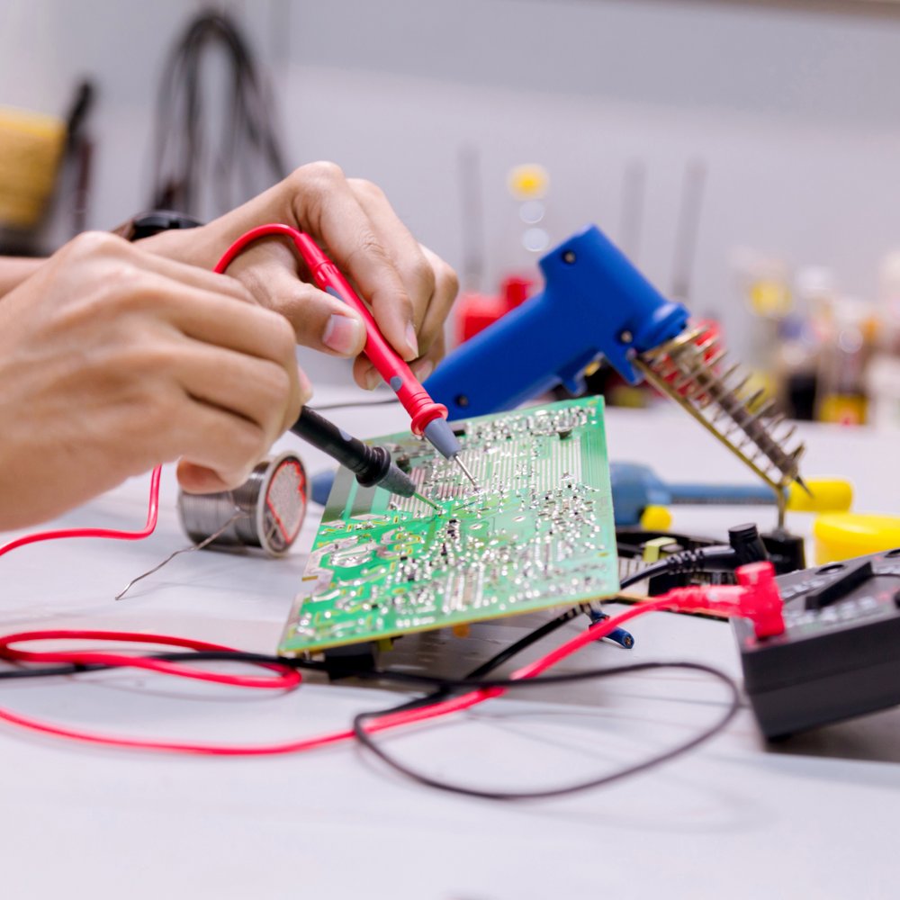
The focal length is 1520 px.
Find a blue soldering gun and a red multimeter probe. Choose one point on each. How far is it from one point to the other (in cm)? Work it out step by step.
Blue soldering gun: pixel (627, 341), depth ≈ 76.4 cm
Red multimeter probe: pixel (374, 341), depth ≈ 66.1 cm
Difference across the image ≈ 12.2 cm
Depth difference = 76.4 - 66.1 = 10.3 cm
Straight-line distance = √(difference across the image² + depth difference²) = √(12.2² + 10.3²) = 16.0 cm
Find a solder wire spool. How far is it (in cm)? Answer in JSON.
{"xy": [251, 508], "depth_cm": 69.9}
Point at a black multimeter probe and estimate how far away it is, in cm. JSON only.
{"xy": [355, 455], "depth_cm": 62.8}
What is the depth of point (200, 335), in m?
0.542
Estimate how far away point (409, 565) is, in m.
0.588
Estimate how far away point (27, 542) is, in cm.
69.6
